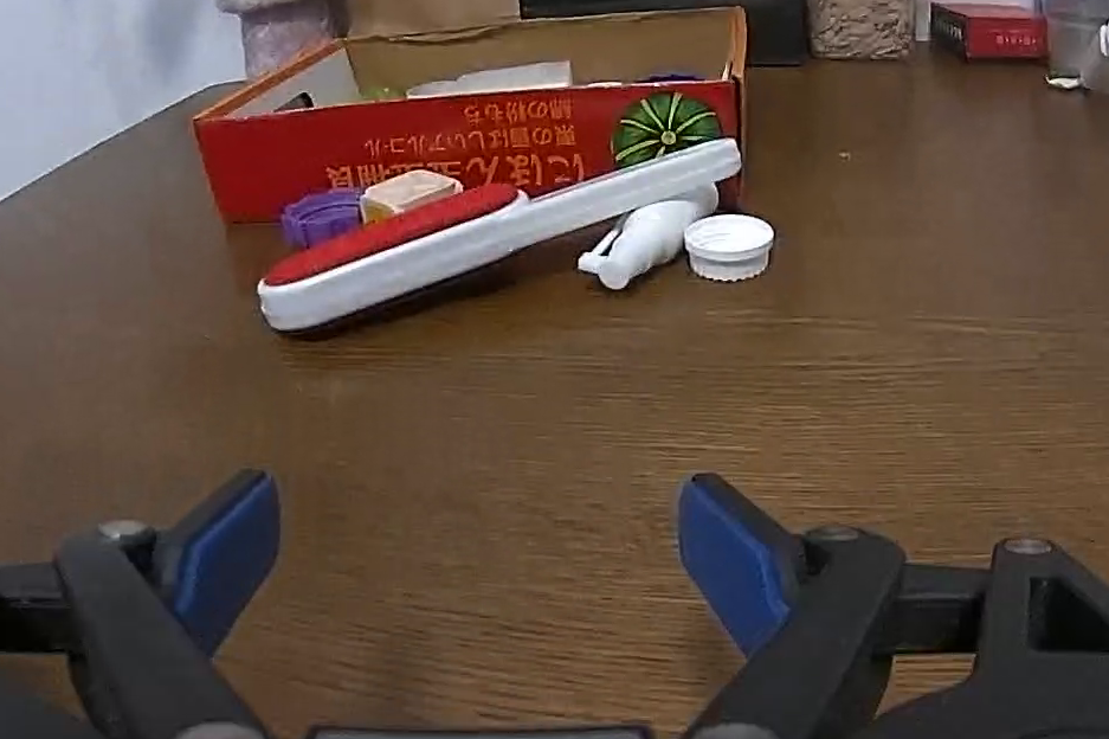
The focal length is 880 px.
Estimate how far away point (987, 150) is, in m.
0.48
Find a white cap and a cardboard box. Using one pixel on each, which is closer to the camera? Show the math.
White cap: at (732, 245), depth ≈ 37.9 cm
Cardboard box: at (331, 123), depth ≈ 49.3 cm
Depths: 37.9 < 49.3
Answer: white cap
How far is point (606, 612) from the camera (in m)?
0.23
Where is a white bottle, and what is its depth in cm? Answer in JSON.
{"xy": [646, 241], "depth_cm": 39.2}
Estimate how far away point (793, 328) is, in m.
0.34
